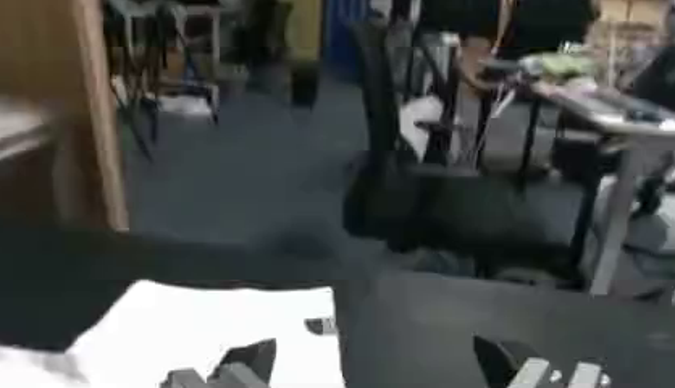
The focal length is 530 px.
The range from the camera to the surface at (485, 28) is 83 in.
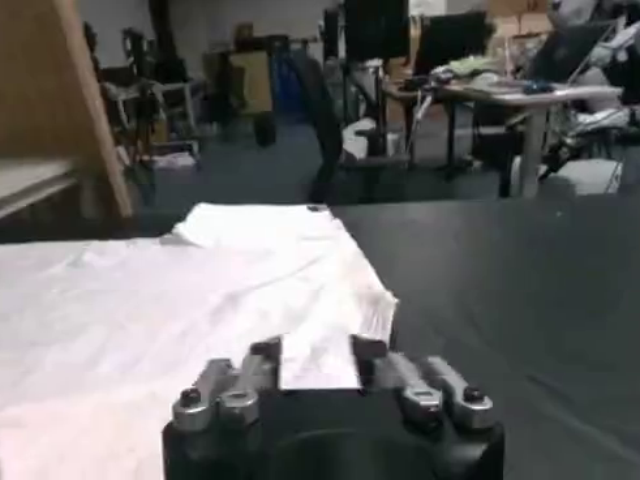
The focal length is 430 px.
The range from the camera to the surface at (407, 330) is 13 in.
